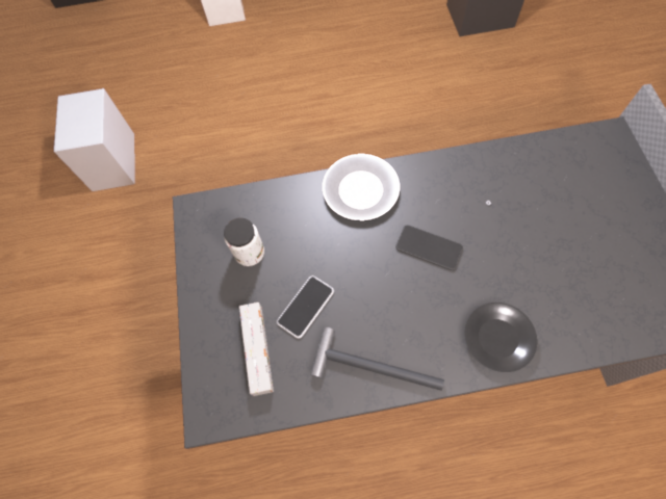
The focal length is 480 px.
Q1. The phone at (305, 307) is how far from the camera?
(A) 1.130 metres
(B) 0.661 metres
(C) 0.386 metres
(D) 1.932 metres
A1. A

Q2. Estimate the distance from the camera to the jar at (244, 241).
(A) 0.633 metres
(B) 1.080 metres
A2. B

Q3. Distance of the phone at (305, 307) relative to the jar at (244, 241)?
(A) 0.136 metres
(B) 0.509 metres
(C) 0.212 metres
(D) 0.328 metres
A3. C

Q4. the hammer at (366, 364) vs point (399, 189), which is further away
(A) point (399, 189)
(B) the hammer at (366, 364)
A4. A

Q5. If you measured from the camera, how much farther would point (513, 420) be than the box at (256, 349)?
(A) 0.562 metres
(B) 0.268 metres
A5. A

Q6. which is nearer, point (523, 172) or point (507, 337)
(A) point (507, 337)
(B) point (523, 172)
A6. A

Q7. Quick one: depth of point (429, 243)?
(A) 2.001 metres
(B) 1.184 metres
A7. B

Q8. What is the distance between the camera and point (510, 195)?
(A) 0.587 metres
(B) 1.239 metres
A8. B

